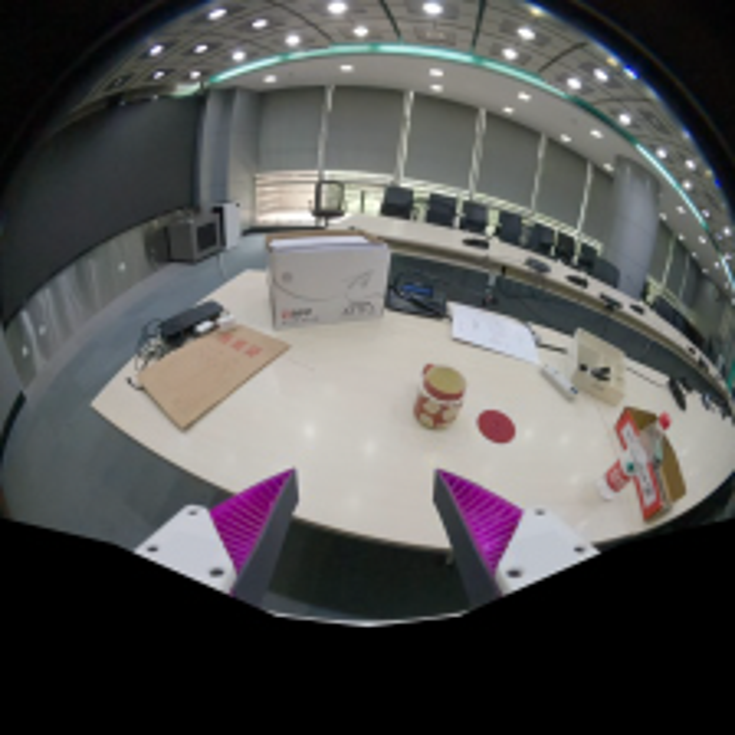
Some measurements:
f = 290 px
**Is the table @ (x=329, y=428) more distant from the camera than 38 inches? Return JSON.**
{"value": false}

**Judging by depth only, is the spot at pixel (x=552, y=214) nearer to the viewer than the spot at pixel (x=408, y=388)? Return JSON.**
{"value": false}

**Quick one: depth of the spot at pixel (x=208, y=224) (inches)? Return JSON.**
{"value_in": 121.6}

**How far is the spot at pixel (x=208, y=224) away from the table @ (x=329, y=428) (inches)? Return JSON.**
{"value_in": 153.8}

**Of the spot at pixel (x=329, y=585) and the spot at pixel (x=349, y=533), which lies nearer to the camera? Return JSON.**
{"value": "spot at pixel (x=349, y=533)"}

